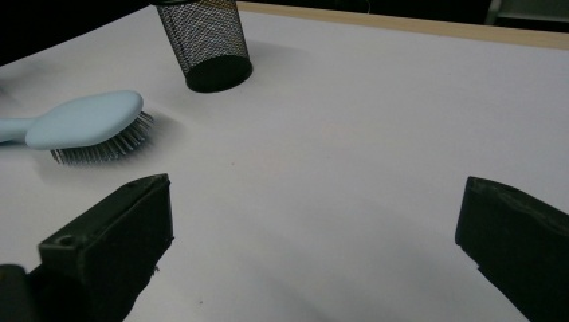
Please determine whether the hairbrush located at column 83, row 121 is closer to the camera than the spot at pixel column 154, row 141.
yep
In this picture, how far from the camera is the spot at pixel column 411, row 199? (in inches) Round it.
Roughly 8 in from the viewpoint.
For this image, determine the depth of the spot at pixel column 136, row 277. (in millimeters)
Roughly 71 mm from the viewpoint.
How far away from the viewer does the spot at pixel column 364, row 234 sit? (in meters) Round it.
The camera is 0.18 m from the spot at pixel column 364, row 234.
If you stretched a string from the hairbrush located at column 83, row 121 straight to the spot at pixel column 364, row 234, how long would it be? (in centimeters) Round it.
Roughly 24 cm.
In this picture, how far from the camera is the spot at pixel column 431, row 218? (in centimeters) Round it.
About 18 cm.
